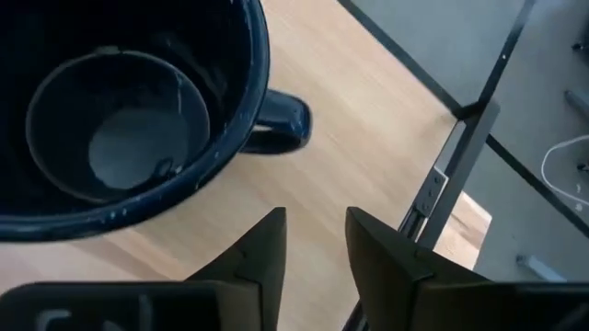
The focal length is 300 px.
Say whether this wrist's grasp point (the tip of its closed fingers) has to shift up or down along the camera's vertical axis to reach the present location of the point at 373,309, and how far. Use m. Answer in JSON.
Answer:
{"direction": "down", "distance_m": 0.020}

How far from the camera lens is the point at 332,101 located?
0.655ft

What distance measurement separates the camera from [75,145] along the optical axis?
14.7 cm

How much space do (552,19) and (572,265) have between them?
6.291 feet

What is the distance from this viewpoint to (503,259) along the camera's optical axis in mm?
1776

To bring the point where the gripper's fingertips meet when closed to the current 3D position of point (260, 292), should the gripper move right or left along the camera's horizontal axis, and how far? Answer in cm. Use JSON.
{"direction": "left", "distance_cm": 1.7}

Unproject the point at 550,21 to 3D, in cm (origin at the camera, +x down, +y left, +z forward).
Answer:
(-117.6, -207.9, 241.1)

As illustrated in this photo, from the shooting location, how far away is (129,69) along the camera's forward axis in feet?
0.517

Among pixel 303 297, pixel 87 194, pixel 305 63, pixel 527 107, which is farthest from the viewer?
pixel 527 107

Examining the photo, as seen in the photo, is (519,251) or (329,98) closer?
(329,98)

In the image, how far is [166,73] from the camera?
158 millimetres

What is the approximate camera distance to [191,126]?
16.1 centimetres

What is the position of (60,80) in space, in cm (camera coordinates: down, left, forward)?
(-4.3, 11.5, 14.7)

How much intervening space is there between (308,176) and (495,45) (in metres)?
2.531

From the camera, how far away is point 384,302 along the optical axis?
0.074 meters

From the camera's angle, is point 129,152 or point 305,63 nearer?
point 129,152

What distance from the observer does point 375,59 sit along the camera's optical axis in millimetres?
218

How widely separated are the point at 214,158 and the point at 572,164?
9.787ft

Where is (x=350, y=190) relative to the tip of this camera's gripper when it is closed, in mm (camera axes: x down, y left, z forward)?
(-3, -26, 86)

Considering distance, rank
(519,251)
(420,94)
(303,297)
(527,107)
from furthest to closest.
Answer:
1. (527,107)
2. (519,251)
3. (420,94)
4. (303,297)

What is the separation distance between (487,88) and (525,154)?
52.4cm

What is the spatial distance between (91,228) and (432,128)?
8.76 inches

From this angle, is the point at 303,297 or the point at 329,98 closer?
the point at 303,297

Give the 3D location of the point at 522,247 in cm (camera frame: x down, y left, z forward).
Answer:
(50.0, -141.7, 184.4)

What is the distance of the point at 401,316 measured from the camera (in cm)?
6.5

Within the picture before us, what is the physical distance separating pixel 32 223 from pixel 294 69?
0.159 m

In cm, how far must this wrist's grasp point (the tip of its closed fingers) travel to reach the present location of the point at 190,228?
8.4
